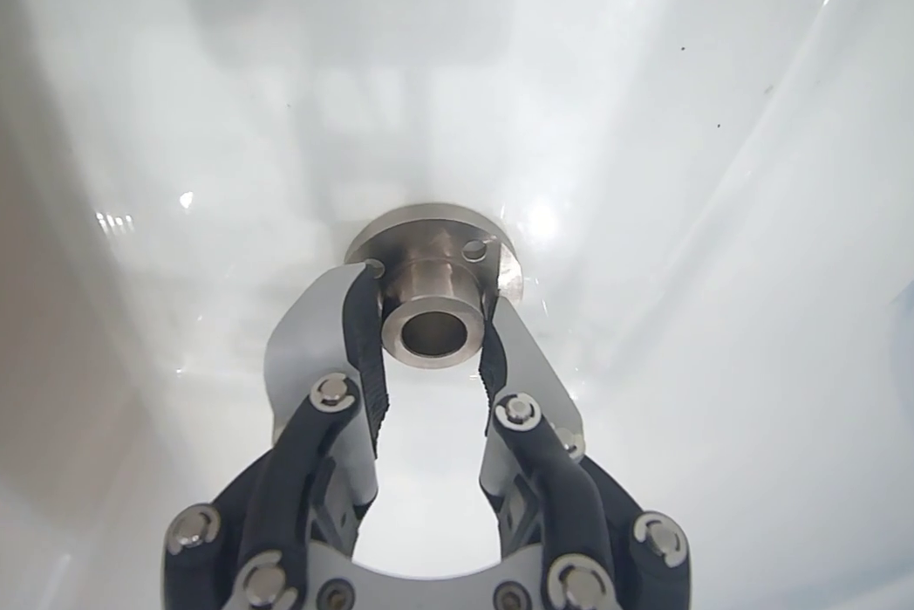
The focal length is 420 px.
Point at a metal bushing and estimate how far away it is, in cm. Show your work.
Position in the image: (440, 263)
Edge pixels: (408, 208), (474, 354)
Span in pixels = sqrt((474 - 408)^2 + (354 - 208)^2) = 160 px
Physical span ≈ 5.0 cm
Depth = focal length * physical span / span in pixels = 420 * 5.0 / 160 = 13.1 cm
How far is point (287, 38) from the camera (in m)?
0.085
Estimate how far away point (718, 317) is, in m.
0.144
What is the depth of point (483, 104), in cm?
9.6
